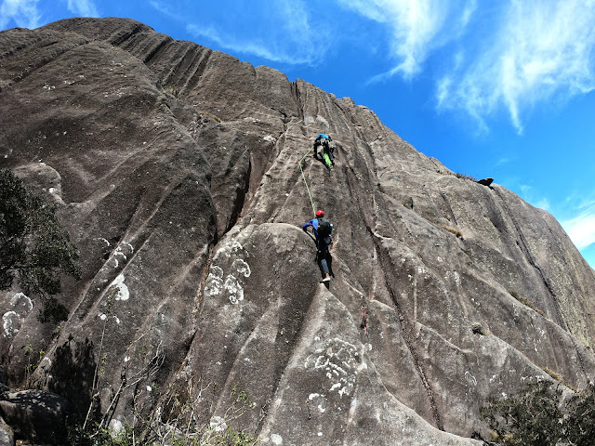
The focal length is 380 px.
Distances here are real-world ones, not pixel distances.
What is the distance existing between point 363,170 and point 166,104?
1288 cm

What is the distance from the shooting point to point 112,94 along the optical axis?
21.1m

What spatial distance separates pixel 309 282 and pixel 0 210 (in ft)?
34.5

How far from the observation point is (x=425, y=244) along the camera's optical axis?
71.5 ft

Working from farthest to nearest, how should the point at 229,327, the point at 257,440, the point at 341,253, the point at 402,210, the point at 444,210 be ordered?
the point at 444,210 > the point at 402,210 > the point at 341,253 > the point at 229,327 > the point at 257,440

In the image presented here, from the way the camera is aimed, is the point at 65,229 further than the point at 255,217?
No

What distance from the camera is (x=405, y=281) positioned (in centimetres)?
1883

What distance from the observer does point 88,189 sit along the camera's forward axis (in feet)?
55.1

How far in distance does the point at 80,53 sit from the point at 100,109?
20.8ft

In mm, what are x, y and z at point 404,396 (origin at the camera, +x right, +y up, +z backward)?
(4152, -6705, -14648)

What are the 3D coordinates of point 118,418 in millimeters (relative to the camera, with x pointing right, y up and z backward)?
(-5566, -6086, -11781)

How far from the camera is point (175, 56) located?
109 ft

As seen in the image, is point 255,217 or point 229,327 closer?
point 229,327

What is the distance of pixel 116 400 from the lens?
11914 millimetres

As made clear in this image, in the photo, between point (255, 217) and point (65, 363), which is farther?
point (255, 217)

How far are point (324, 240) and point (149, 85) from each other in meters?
14.6

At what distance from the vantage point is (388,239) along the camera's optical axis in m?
20.7

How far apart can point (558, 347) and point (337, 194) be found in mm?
15256

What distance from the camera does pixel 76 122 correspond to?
19203mm

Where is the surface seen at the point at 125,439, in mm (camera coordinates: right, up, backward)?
(-4595, -5816, -10148)

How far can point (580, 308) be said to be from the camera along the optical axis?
30.3 metres

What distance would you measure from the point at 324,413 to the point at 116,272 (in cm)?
926

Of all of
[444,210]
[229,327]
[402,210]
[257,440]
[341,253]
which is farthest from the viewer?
[444,210]
